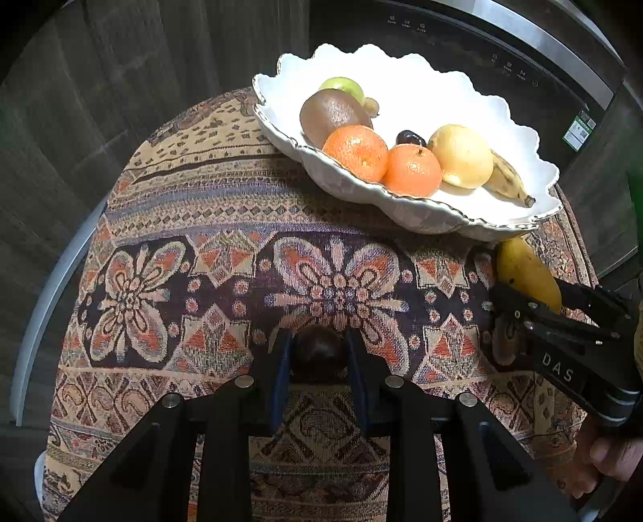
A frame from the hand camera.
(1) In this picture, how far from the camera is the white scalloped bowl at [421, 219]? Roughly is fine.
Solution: 117 mm
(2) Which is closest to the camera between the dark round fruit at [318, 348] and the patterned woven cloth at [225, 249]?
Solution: The dark round fruit
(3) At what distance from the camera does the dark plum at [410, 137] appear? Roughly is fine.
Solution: 178 mm
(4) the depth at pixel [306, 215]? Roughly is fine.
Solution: 174 mm
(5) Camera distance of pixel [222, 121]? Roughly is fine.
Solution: 229 mm
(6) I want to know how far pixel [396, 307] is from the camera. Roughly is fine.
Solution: 147 mm
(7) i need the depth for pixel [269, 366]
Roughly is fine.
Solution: 86 mm
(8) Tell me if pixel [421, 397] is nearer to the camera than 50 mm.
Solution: No
